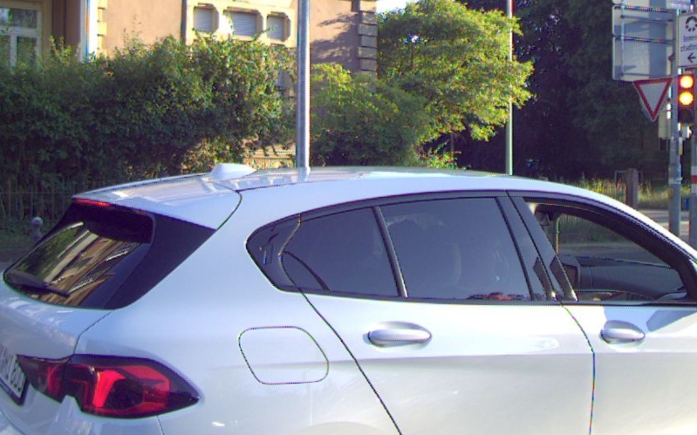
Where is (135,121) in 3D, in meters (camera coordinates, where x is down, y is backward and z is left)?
(-1.57, -14.48, 3.64)

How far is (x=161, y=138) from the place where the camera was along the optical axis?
15.7 m

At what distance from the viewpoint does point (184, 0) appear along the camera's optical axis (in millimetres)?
18902

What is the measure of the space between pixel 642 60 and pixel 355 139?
9.26m

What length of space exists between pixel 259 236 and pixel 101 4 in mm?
16623

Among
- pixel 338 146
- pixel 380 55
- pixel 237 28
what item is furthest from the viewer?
pixel 380 55

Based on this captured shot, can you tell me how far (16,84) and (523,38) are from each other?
53.9 metres

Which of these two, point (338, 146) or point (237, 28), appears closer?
point (338, 146)

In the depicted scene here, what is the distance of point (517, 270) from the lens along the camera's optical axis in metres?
4.62

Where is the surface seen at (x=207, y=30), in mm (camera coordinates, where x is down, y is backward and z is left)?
(-3597, -16861, 2838)

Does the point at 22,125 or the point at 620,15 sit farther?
the point at 620,15

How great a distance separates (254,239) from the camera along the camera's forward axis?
262cm

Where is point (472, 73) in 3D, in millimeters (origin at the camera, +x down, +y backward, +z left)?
(-3582, -21995, -3158)

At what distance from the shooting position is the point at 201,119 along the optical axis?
15.4m

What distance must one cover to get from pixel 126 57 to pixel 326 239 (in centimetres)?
1245

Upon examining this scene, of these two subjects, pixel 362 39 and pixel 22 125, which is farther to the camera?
pixel 362 39

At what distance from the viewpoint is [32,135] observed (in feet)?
47.0

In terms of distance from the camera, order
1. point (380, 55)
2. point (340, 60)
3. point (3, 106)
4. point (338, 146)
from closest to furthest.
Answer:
1. point (3, 106)
2. point (338, 146)
3. point (340, 60)
4. point (380, 55)

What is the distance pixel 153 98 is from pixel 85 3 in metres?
3.92

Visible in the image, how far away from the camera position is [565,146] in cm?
6379

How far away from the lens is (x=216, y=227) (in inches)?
102

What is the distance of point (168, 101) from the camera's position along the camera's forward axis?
15029 millimetres

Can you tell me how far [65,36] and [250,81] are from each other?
5.18m
